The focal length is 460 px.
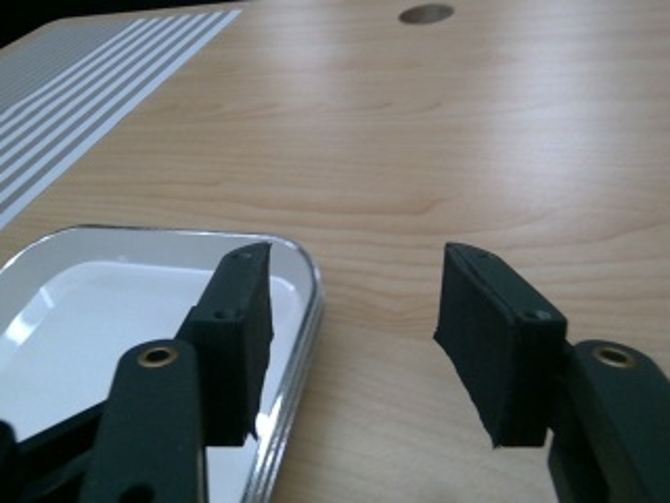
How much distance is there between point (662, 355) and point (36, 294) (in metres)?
0.263

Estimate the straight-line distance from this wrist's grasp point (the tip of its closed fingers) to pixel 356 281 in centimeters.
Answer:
9.3

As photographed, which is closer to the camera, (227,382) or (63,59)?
(227,382)

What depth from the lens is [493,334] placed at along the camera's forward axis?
0.259 ft

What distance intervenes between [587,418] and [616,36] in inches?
13.88

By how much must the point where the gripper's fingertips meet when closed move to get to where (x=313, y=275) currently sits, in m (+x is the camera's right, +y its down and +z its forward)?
(-0.013, 0.003, 0.060)

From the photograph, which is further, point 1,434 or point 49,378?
point 49,378

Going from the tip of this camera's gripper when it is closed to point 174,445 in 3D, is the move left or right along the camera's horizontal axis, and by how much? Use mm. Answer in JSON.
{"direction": "left", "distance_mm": 24}

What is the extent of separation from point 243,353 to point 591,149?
235 millimetres

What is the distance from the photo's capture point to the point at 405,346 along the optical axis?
17.9 cm

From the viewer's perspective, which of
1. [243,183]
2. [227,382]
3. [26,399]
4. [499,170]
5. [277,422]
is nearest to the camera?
[227,382]

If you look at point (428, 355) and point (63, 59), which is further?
point (63, 59)

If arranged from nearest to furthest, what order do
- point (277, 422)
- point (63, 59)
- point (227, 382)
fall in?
point (227, 382), point (277, 422), point (63, 59)

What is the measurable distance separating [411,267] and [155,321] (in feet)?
0.382

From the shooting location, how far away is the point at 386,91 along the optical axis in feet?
1.064

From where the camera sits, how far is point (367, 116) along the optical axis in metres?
0.304

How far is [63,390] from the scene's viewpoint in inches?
7.14

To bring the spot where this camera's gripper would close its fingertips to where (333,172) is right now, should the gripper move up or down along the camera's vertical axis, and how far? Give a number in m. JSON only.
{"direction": "up", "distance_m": 0.052}

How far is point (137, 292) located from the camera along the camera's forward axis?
213 mm

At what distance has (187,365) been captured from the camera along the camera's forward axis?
0.067 metres

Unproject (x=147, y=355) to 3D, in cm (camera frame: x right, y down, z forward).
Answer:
(-2.9, 1.6, 7.0)

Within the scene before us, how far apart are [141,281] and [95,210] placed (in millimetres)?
94

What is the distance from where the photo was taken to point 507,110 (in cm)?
28.2

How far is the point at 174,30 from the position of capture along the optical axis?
0.507 metres

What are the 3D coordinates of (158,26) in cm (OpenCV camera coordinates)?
(-20.8, -26.5, 52.5)

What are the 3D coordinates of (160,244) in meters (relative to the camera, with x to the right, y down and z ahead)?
(-0.083, -0.003, 0.212)

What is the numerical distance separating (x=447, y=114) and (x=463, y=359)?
9.06 inches
